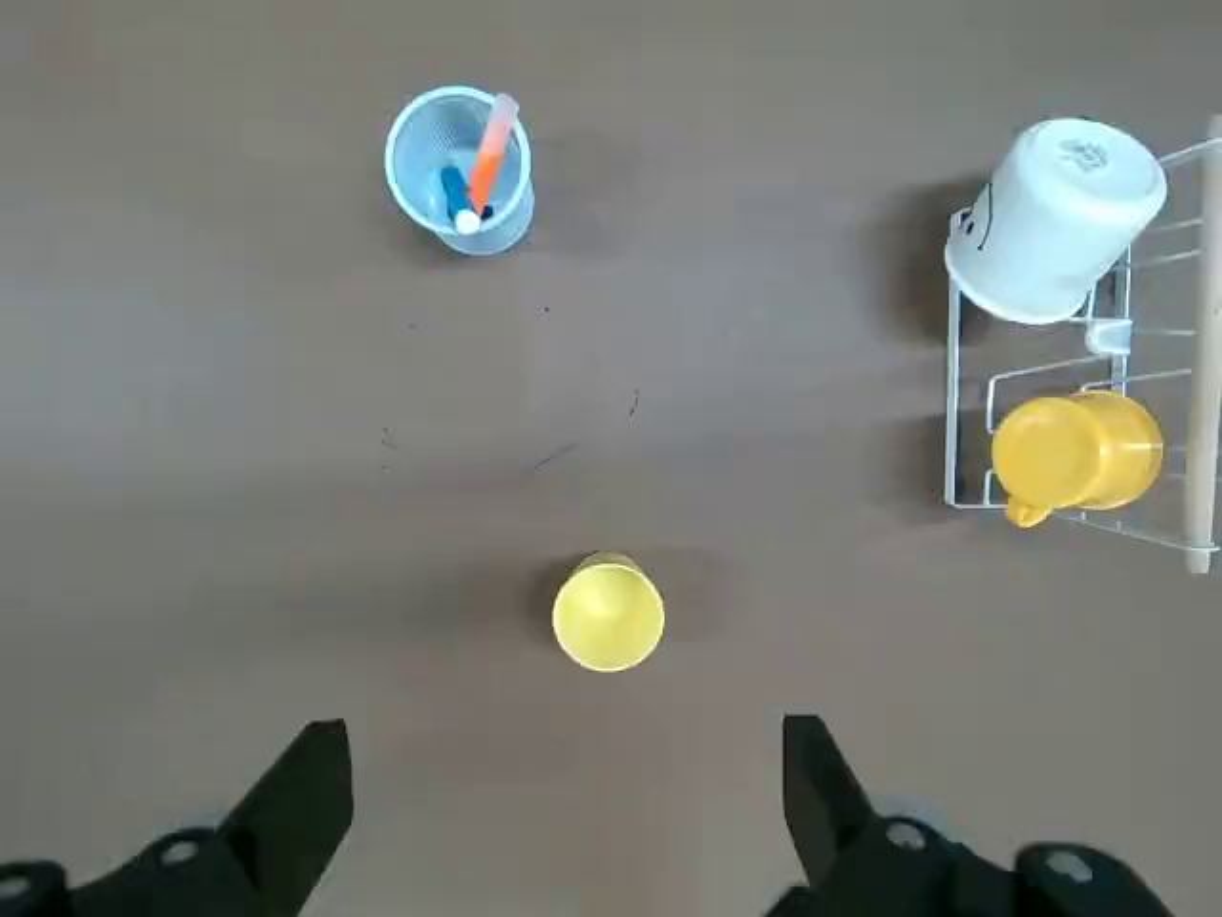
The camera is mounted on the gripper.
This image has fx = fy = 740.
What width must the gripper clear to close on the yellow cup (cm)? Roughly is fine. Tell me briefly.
Something like 8 centimeters.
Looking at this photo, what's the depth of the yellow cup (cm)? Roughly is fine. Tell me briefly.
Depth: 53 centimeters.
